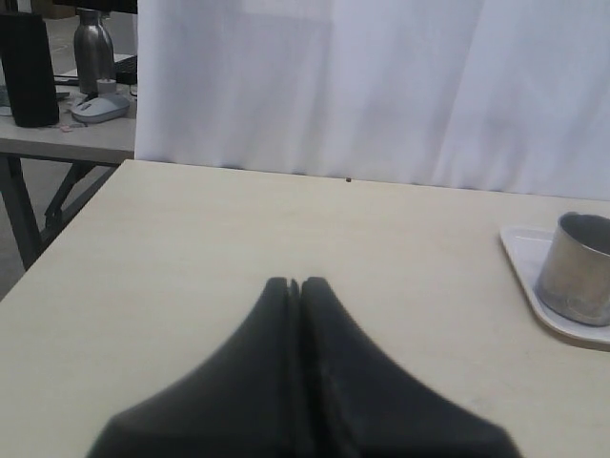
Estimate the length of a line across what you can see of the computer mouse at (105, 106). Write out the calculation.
Real span ≈ 10.6 cm
Opposite edges: (72, 117), (127, 100)
Span in pixels = √((127 - 72)² + (117 - 100)²) = 58 px
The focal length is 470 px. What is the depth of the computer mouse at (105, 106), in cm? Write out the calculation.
Depth = focal length × real span / span in pixels = 470 × 10.6 / 58 = 85.9 cm
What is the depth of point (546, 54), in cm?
59.8
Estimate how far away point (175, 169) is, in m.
0.66
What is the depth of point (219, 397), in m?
0.06
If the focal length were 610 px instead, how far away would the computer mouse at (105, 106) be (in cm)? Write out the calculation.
Depth = focal length × real span / span in pixels = 610 × 10.6 / 58 = 111.5 cm
